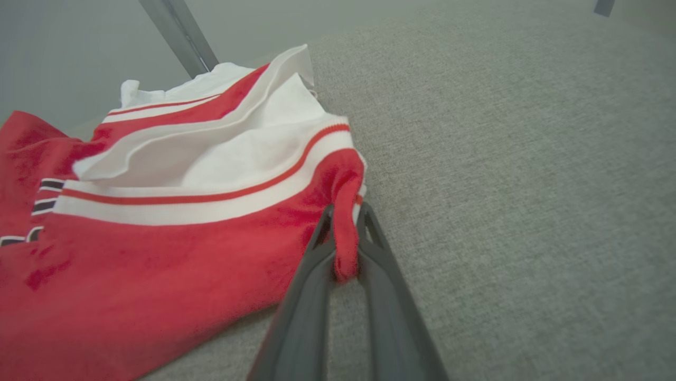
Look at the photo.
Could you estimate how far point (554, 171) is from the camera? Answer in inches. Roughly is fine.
Roughly 5 in
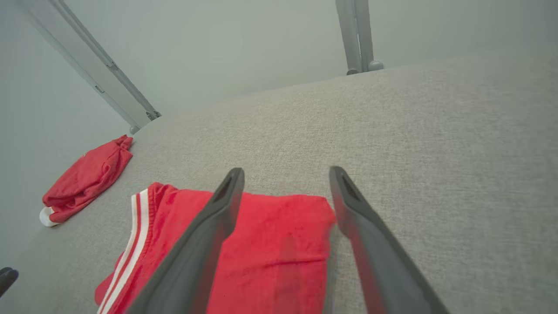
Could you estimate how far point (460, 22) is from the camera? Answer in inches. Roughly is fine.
Roughly 18 in
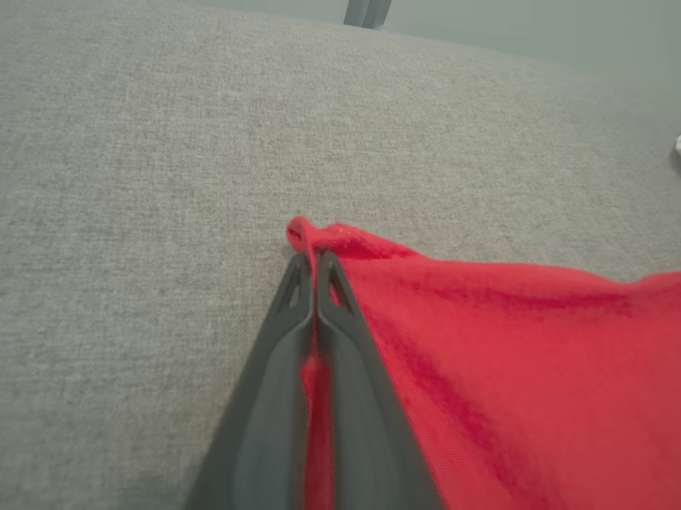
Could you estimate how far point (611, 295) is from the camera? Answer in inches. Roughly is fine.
Roughly 6 in
